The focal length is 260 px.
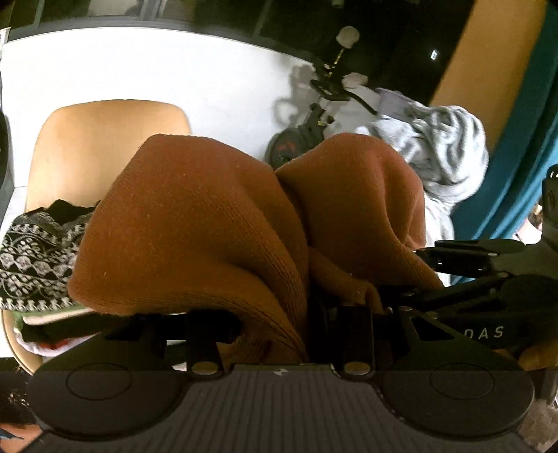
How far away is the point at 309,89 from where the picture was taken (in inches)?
66.60

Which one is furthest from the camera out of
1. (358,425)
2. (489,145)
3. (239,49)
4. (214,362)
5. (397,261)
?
(239,49)

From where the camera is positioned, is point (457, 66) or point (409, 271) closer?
point (409, 271)

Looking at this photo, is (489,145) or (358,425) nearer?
(358,425)

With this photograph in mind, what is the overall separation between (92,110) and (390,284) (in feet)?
2.146

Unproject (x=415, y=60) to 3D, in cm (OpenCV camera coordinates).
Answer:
(105.5, -130.9, 148.1)

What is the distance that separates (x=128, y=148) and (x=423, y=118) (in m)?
0.733

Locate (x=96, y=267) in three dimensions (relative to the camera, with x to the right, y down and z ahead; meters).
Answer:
(-0.064, 0.013, 0.073)

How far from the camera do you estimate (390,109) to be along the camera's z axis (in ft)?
3.280

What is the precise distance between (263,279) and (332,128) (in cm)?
160.3

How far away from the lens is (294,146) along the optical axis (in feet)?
5.105

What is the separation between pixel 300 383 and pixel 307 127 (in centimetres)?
160.0

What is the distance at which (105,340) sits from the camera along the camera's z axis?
6.3 cm

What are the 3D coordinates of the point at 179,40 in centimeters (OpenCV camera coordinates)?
(-55.1, -104.4, 106.4)

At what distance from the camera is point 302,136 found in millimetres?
1535

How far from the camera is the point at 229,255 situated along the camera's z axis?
0.285 feet

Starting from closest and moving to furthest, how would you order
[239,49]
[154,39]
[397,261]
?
[397,261]
[154,39]
[239,49]

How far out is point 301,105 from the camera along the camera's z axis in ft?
5.783

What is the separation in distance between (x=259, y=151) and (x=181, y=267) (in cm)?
191.1

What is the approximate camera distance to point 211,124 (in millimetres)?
1554

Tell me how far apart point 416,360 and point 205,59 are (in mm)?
1622

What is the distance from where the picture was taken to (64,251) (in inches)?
12.04

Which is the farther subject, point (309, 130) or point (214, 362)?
point (309, 130)
